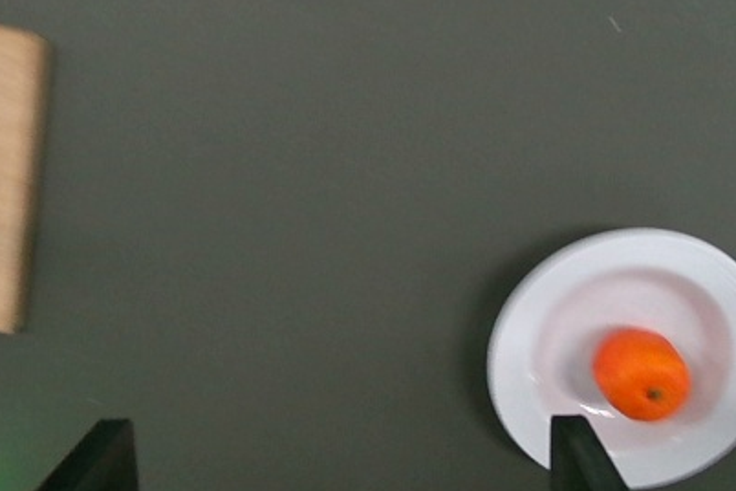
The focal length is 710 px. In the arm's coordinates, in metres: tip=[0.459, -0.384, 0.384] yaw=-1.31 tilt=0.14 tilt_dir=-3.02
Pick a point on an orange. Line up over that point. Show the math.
Orange: pixel (641, 372)
Going straight down, the gripper lands at: (385, 162)
Error right in the picture ≈ 0.188 m
Error up in the picture ≈ -0.152 m
Picture right, in the arm's axes = (cos(yaw), sin(yaw)) = (cos(-1.31), sin(-1.31)) = (0.258, -0.966)
Picture up, in the arm's axes = (-sin(yaw), cos(yaw)) = (0.966, 0.258)
Move = error right * picture right + error up * picture up = 0.188 * (0.258, -0.966) + (-0.152) * (0.966, 0.258) = (-0.098, -0.221) m
Goal = tip + move = (0.459, -0.384) + (-0.098, -0.221) = (0.361, -0.605) m
Distance to move = sqrt((-0.098)^2 + (-0.221)^2) = 0.242 m
Lined up already (within 0.02 m)? 0.242 >= 0.02, so no
